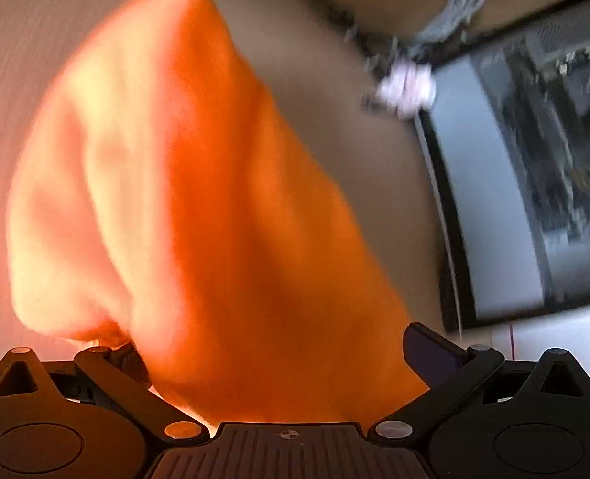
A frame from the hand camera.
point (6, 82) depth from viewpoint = 4.9 in
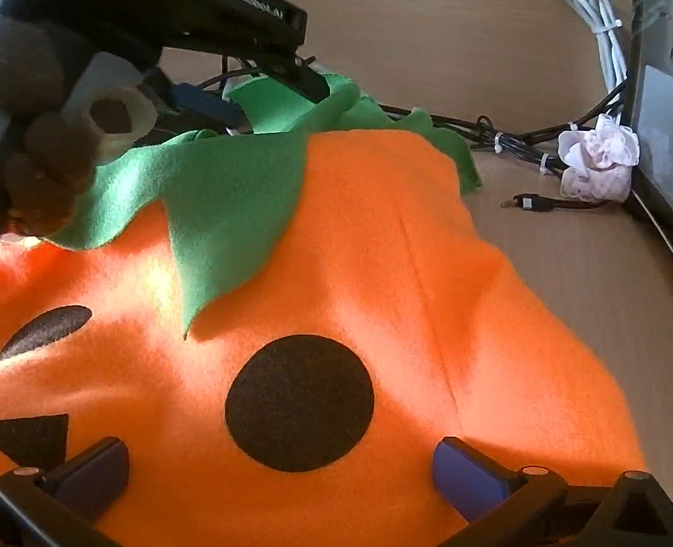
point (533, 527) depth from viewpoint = 2.9 in
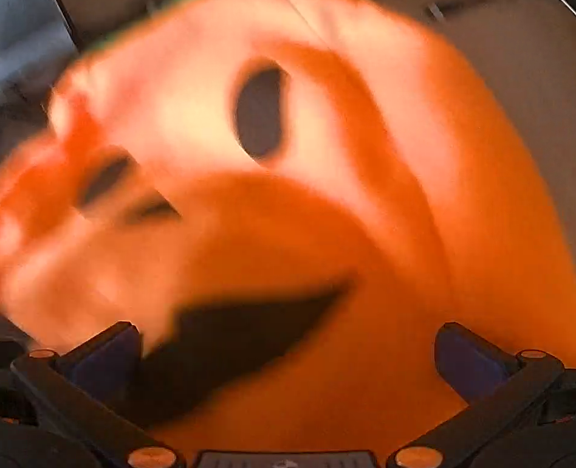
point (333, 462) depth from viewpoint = 2.4 in
